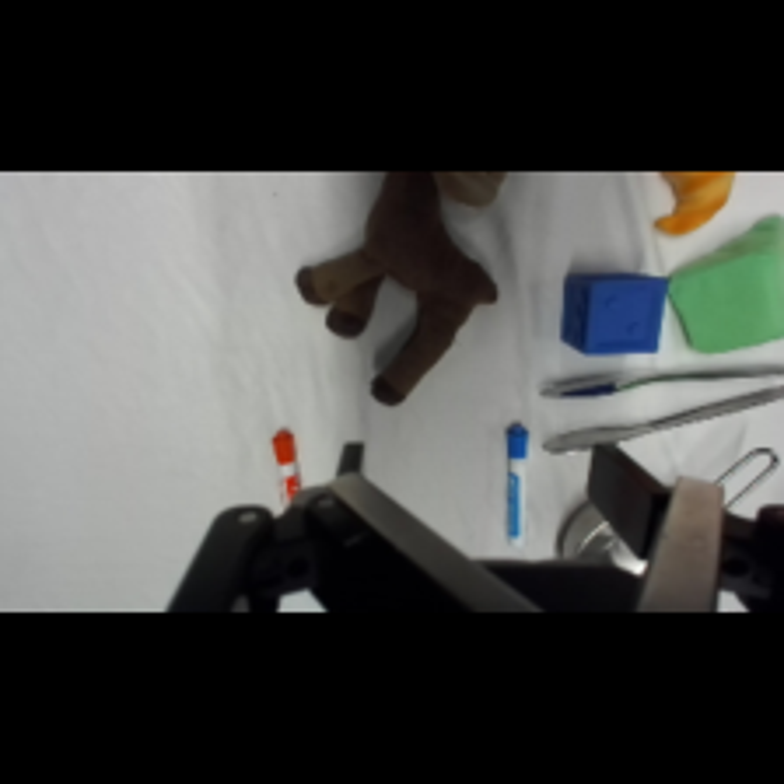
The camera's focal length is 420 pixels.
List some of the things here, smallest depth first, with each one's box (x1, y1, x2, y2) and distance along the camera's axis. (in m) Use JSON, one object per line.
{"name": "blue cube", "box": [564, 273, 668, 357], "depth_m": 0.323}
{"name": "brown stuffed animal", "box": [298, 172, 497, 406], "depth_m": 0.324}
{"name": "orange plush toy", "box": [658, 172, 735, 234], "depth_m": 0.327}
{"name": "green cloth", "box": [668, 217, 784, 354], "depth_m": 0.338}
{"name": "silver utensil", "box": [542, 368, 784, 399], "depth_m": 0.378}
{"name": "blue marker", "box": [508, 424, 528, 546], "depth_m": 0.386}
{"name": "red marker", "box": [273, 430, 301, 508], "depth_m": 0.388}
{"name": "silver utensil", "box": [556, 448, 780, 578], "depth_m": 0.389}
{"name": "silver utensil", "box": [542, 385, 784, 455], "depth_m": 0.394}

